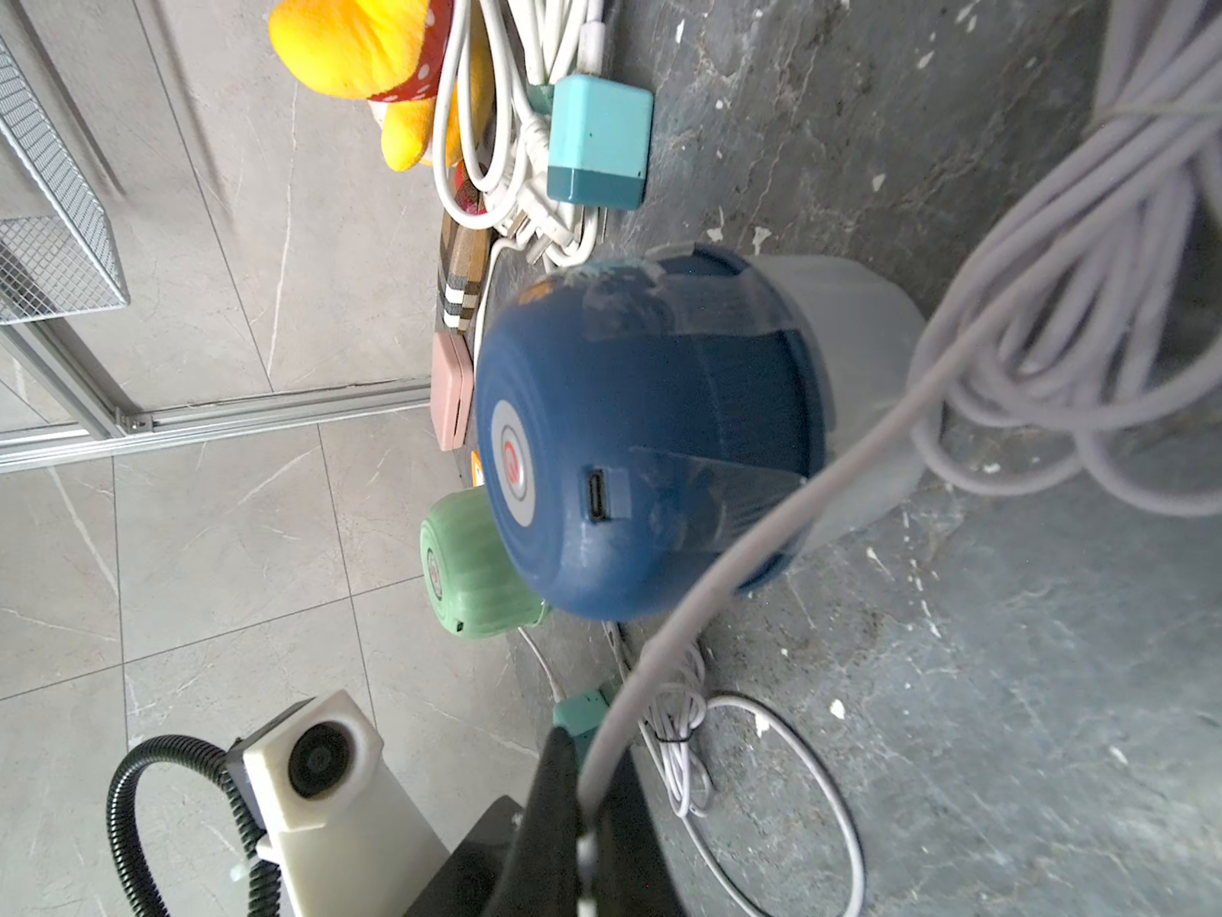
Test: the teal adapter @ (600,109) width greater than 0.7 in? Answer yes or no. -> Yes.
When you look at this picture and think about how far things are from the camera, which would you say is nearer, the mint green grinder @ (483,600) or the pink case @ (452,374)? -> The mint green grinder sits closer.
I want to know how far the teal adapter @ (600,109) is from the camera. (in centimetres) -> Looks like 20.8 cm.
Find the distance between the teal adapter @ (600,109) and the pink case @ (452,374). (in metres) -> About 0.385 m, straight-line.
